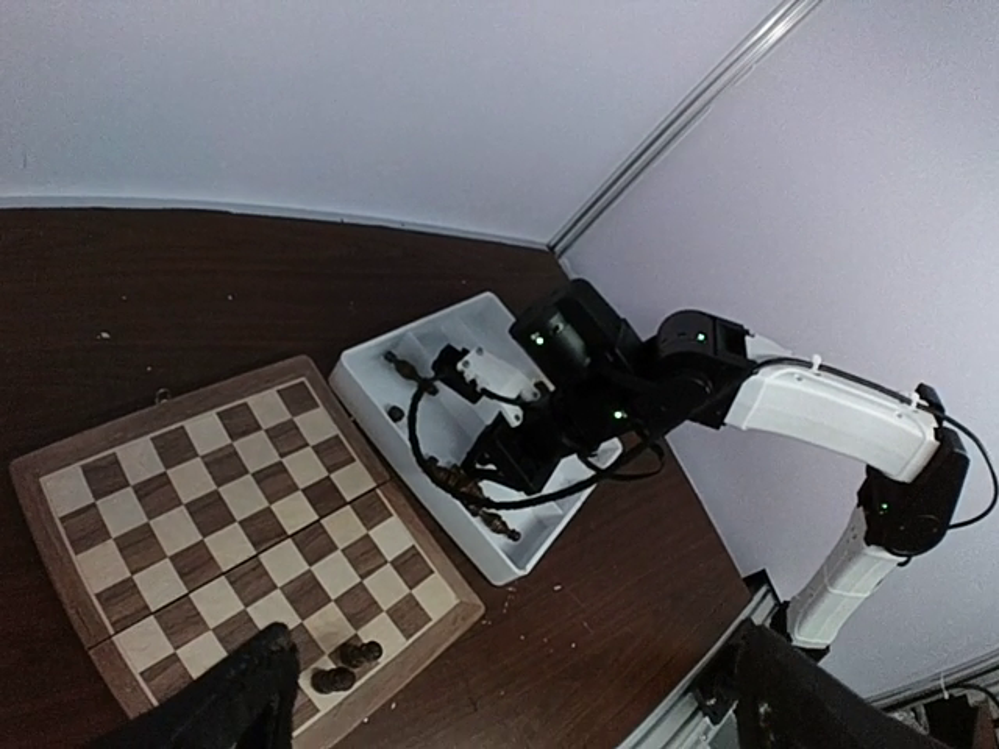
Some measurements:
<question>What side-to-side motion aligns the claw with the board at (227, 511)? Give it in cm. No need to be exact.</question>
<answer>22 centimetres left, more or less.</answer>
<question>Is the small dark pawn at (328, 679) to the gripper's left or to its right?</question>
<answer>Left, as far as I can tell.</answer>
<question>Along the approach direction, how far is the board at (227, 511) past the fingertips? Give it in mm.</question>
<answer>The board at (227, 511): 213 millimetres.</answer>
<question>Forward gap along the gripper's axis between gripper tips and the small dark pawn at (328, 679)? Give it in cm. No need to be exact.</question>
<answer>About 13 centimetres, forward only.</answer>
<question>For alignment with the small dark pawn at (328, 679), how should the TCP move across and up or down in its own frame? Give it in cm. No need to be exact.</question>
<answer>The gripper should go 12 centimetres left and 21 centimetres down.</answer>
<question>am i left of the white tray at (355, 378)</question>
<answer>nope</answer>
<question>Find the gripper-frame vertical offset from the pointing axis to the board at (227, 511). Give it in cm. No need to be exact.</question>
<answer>The TCP, moving up or down in gripper coordinates to center on the board at (227, 511), needs to go 14 centimetres down.</answer>
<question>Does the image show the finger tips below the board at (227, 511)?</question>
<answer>Yep.</answer>
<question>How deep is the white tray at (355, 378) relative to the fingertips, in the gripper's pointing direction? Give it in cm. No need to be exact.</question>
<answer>Around 37 centimetres forward.</answer>
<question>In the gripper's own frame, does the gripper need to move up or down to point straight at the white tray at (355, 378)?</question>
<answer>In the gripper frame, the vertical direction toward the white tray at (355, 378) is down.</answer>
